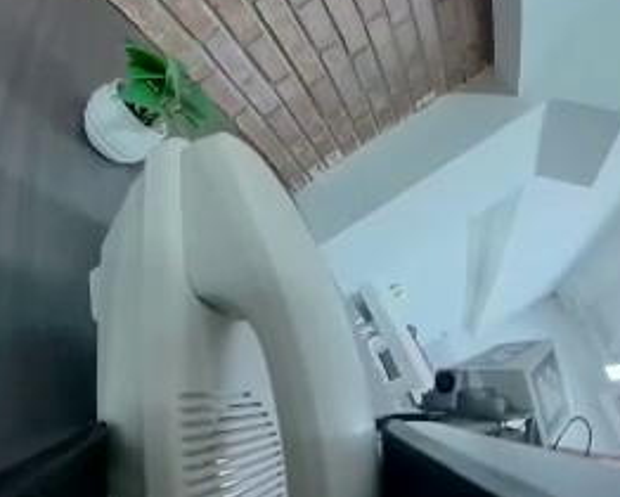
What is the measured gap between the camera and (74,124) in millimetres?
219

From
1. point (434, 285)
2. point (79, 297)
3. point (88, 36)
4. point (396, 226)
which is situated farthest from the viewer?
point (434, 285)

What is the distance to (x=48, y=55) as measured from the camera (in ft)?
0.745

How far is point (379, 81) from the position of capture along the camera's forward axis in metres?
0.851

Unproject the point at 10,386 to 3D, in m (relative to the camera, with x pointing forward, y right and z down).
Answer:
(0.098, -0.108, 0.052)

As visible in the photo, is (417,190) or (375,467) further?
(417,190)

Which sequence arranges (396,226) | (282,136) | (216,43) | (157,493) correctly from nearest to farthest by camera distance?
(157,493)
(216,43)
(282,136)
(396,226)

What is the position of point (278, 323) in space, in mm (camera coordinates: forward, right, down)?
(95, -8, 20)

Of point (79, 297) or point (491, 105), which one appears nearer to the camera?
point (79, 297)

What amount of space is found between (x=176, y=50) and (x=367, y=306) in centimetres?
144.0

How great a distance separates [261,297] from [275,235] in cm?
1.8

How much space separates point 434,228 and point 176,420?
1189 mm

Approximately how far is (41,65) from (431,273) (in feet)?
7.514

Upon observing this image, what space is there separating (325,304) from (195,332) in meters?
0.038

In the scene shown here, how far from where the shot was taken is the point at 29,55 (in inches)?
7.95

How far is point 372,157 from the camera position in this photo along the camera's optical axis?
99.9cm

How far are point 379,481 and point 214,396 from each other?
5.6cm

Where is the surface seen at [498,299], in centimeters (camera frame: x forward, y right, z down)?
(326.0, 176.4, 46.3)

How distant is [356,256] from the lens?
111.8cm

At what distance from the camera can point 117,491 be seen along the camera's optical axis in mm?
86

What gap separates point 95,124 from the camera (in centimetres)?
20.9

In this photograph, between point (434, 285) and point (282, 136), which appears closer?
point (282, 136)

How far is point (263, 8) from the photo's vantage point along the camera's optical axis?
58.1 cm
